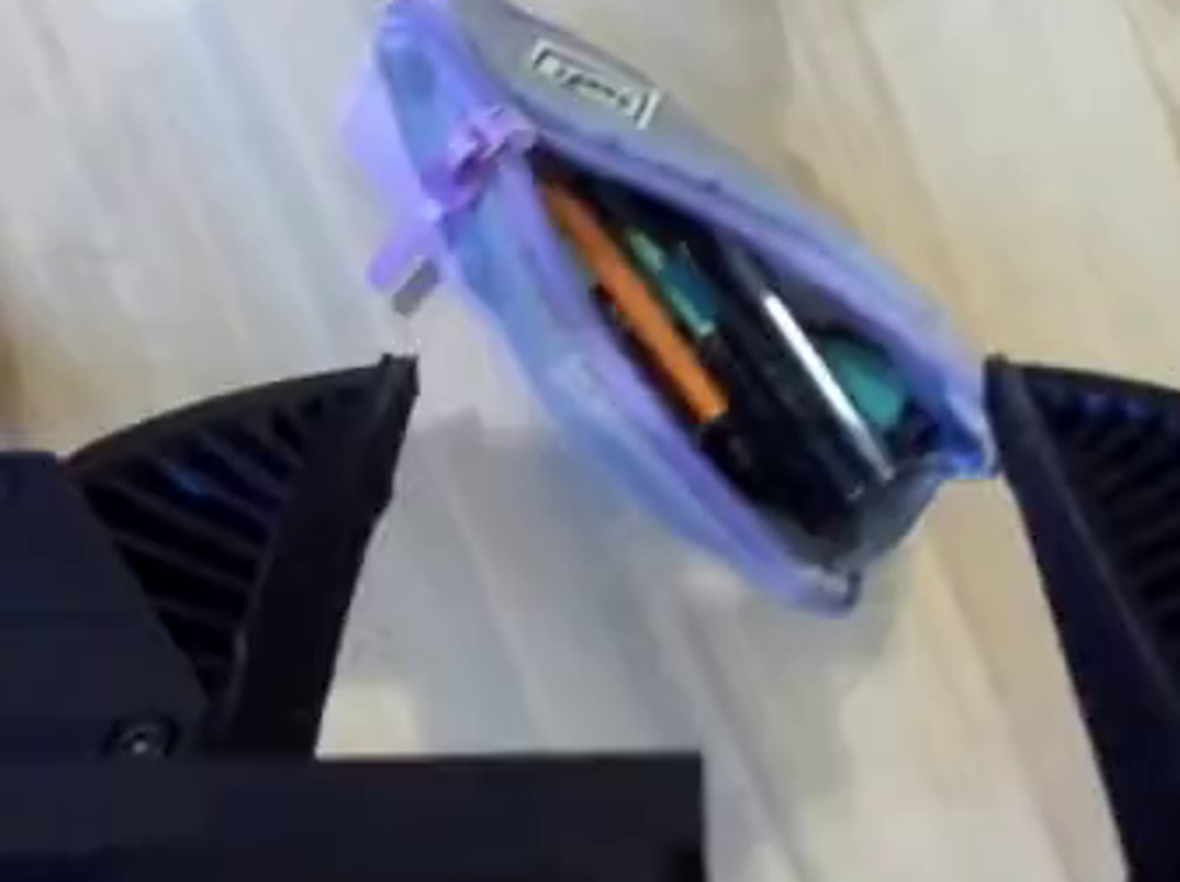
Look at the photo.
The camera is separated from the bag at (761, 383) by thirty-nine centimetres.
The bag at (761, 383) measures nine centimetres across.
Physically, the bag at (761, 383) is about twenty-one centimetres in length.
